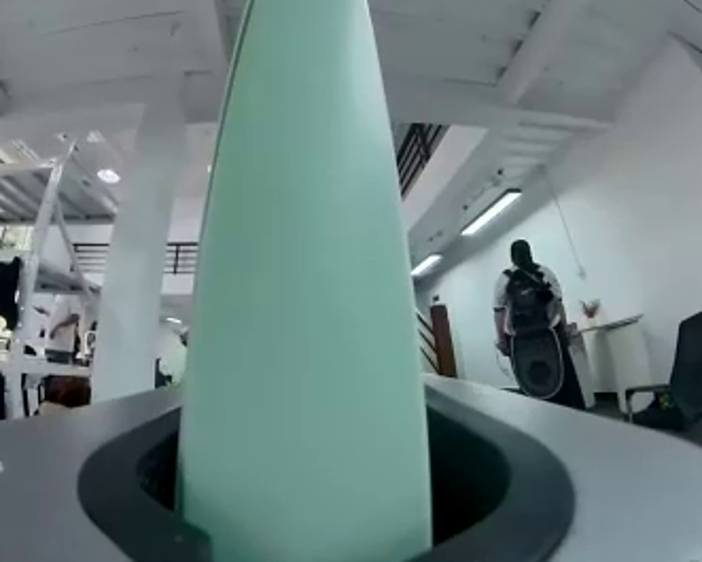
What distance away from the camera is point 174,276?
678.8cm

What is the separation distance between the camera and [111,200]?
1.429 metres

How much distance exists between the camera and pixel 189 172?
6.575 meters

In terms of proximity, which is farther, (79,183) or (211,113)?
(211,113)

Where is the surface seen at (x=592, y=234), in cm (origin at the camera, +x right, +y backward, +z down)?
(228.8, -266.7, -34.2)

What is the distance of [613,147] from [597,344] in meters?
1.760

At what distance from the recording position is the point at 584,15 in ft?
4.565

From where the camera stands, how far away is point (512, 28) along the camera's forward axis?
5.026 ft

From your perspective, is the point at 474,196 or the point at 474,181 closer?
the point at 474,181

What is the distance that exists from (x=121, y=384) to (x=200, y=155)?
20.179ft

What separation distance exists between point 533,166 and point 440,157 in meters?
1.145

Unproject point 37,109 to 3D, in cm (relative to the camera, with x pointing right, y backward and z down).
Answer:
(-221.9, -144.6, -108.8)

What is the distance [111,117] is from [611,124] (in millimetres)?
3988

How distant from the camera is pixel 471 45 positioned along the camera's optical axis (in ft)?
5.475

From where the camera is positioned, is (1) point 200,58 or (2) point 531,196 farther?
(2) point 531,196

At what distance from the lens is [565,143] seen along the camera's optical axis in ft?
9.054

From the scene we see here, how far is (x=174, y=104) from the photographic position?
1.620 metres

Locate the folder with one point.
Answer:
[295,297]
